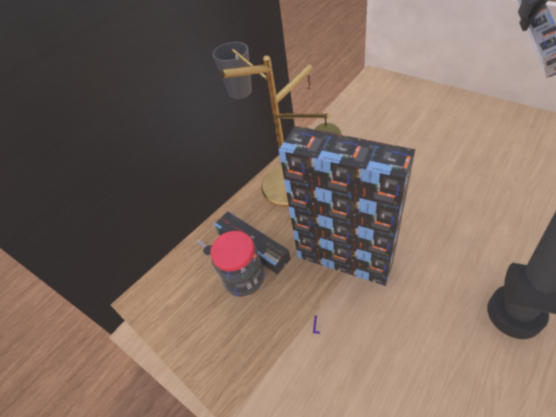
The spot at pixel (427,18) lies at roughly 1.00 m from the camera.
In camera coordinates, the spot at pixel (526,4) has a depth of 0.69 m.
The z-distance from the camera to the box @ (346,200) is 0.59 m.
The picture puts the cup @ (233,83) at a depth of 0.78 m.
The camera sees the spot at pixel (396,155) at a depth of 0.53 m.
